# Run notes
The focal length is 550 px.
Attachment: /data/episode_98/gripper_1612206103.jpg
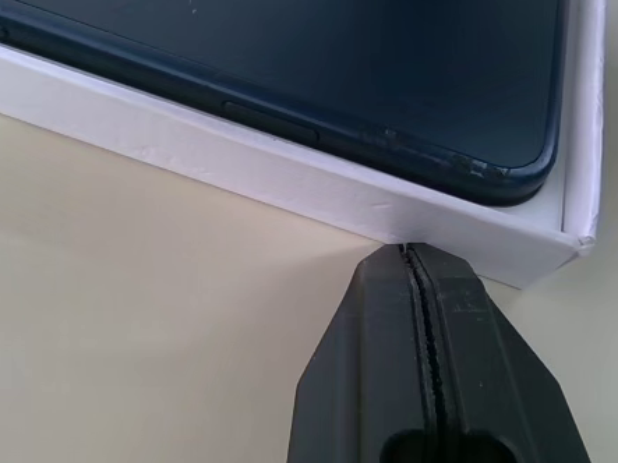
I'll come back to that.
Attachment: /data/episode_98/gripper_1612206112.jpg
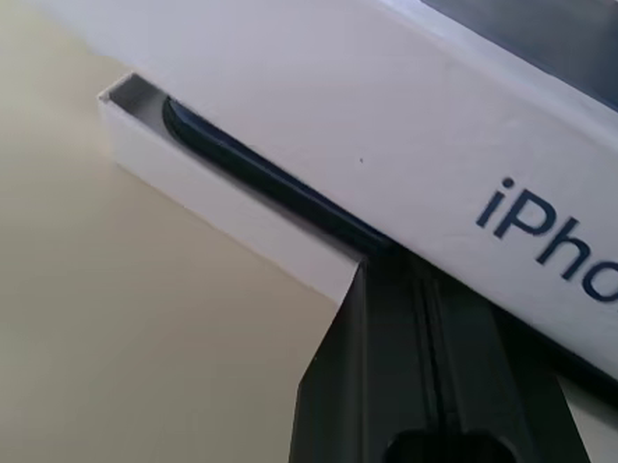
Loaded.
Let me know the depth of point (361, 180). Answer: around 0.071 m
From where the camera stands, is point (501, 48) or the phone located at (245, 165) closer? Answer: point (501, 48)
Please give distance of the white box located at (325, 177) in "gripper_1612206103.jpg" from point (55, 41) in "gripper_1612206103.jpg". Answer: around 0.050 m
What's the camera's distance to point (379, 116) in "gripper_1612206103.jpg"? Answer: around 0.091 m
